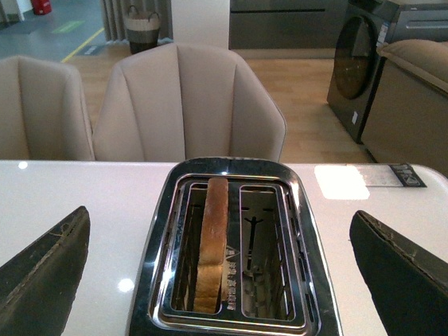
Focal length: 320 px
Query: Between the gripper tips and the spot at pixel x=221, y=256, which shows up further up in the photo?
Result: The gripper tips
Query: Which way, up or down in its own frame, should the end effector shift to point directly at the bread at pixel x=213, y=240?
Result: Down
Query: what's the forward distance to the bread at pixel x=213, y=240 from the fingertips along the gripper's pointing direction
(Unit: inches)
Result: Approximately 3.9 in
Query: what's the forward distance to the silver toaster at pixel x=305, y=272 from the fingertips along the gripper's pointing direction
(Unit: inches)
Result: Approximately 3.7 in
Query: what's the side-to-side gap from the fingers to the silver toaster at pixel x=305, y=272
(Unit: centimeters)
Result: Right 8.2 cm
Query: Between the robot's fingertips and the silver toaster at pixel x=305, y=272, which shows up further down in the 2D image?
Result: The silver toaster at pixel x=305, y=272
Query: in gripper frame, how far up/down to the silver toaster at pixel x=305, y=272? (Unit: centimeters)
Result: Down 14.5 cm
